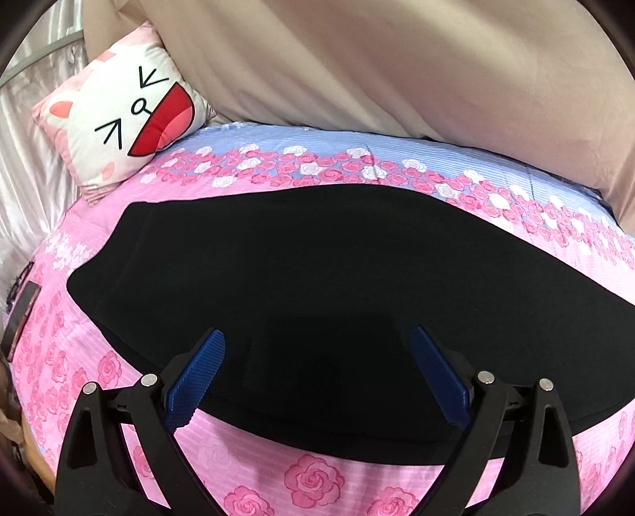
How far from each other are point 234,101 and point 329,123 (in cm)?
20.9

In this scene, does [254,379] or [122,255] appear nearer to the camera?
[254,379]

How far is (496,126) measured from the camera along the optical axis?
25.9cm

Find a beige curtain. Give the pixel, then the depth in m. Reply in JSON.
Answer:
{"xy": [397, 72], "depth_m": 0.258}

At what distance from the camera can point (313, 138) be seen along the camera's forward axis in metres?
0.40

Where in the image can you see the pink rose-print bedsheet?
[318, 480]

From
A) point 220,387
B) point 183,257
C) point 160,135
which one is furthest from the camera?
point 160,135

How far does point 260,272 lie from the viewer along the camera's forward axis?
0.20m

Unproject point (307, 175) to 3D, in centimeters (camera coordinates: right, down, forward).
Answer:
(-1.2, -11.2, 31.7)

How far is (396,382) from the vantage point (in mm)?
136

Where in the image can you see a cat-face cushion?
(123,119)

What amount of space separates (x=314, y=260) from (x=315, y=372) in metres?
0.09

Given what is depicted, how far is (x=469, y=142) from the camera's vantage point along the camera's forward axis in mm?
330

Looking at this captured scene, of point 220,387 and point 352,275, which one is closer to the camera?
point 220,387

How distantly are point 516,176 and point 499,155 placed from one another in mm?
58

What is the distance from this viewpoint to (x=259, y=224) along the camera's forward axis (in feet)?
0.72

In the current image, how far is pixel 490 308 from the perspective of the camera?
163 millimetres

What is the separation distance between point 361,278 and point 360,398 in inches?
3.58

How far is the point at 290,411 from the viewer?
128 millimetres

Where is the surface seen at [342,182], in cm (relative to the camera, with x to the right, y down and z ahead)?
(3.3, -9.6, 30.1)
